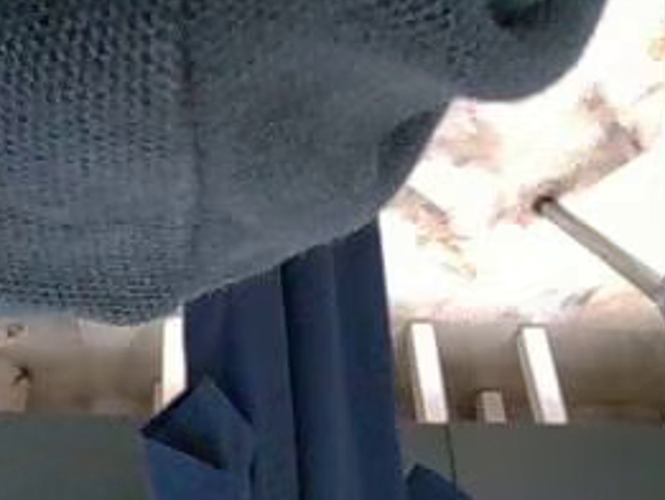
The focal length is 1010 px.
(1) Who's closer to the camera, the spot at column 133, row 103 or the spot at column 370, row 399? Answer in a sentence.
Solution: Of the spot at column 133, row 103 and the spot at column 370, row 399, the lower depth value goes to the spot at column 133, row 103.
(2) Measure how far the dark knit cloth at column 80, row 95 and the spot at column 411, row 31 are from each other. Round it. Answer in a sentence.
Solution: In the real scene, the dark knit cloth at column 80, row 95 and the spot at column 411, row 31 are separated by 2 centimetres, point to point.
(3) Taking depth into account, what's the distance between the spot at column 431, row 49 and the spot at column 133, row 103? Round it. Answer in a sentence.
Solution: Measured point to point, the spot at column 431, row 49 and the spot at column 133, row 103 are 2 centimetres apart.
